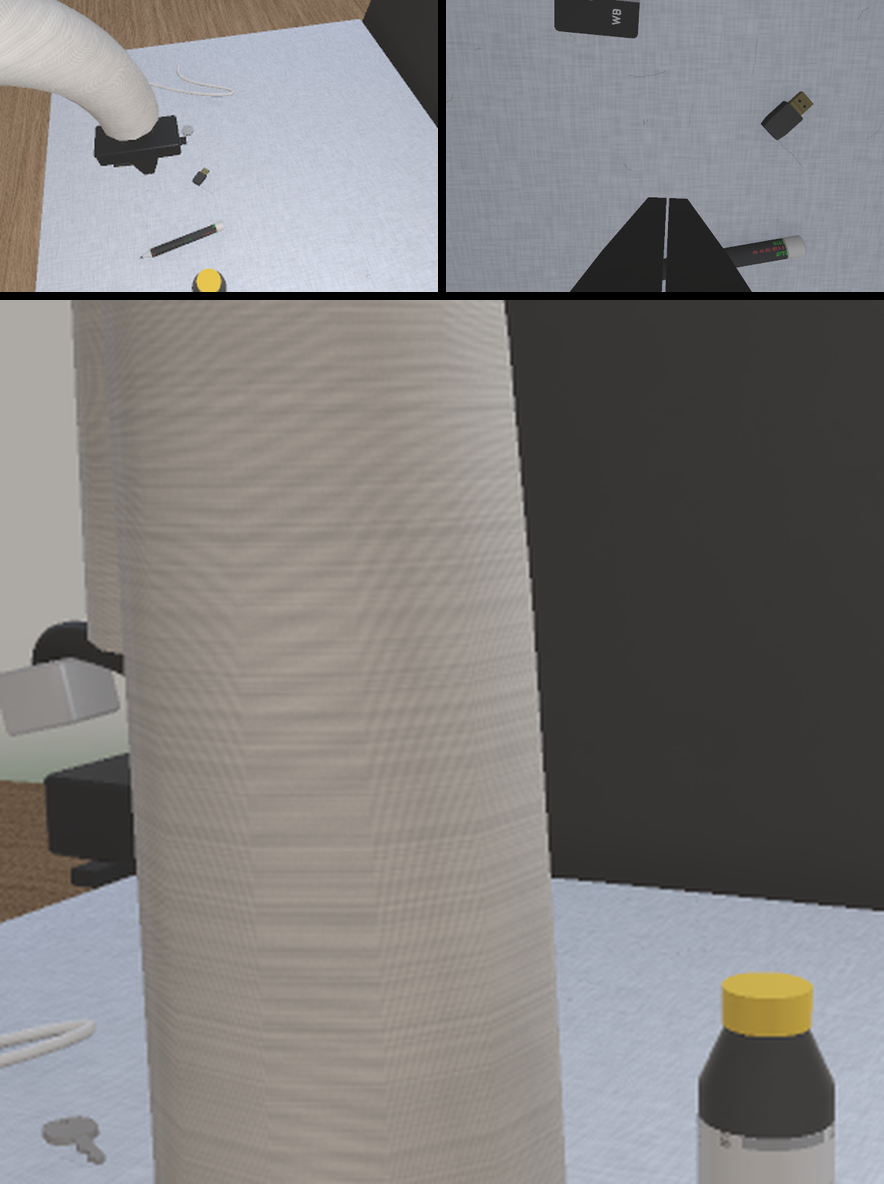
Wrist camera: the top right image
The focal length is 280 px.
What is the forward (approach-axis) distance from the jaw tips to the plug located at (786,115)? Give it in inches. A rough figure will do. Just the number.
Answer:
3
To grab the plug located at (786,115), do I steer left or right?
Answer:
right
